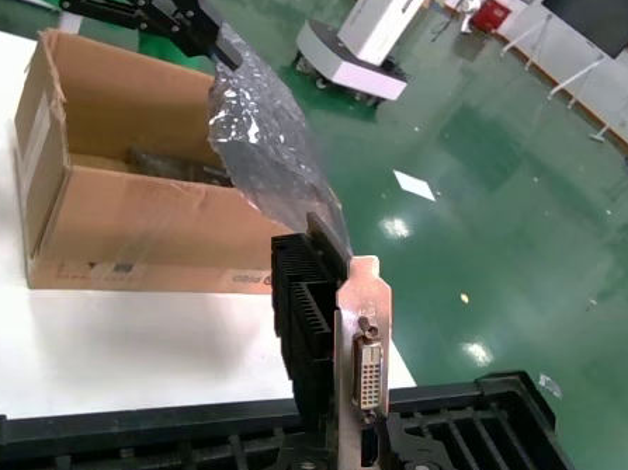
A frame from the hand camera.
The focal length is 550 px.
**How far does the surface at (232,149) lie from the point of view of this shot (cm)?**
34.0 centimeters.

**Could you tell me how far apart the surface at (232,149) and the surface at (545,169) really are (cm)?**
476.6 centimeters.

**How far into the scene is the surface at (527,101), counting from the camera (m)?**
6.077 meters.

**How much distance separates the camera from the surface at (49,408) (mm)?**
487 millimeters.

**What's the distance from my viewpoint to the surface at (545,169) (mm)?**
4623 millimeters.

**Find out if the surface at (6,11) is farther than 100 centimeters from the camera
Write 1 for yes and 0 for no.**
1

